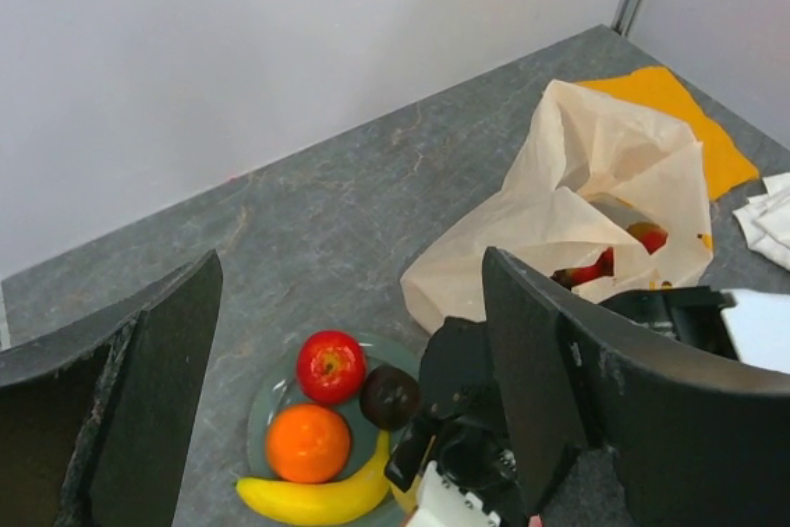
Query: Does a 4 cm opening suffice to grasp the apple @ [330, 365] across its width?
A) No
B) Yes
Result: A
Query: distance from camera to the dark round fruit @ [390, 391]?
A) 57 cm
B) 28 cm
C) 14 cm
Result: A
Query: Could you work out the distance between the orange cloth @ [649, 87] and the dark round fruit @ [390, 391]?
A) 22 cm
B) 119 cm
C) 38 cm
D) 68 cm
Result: D
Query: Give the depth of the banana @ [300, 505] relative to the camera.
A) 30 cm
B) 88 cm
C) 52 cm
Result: C
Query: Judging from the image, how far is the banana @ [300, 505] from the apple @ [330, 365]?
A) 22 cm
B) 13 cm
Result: B
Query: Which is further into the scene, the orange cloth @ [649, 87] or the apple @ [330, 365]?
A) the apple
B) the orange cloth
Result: B
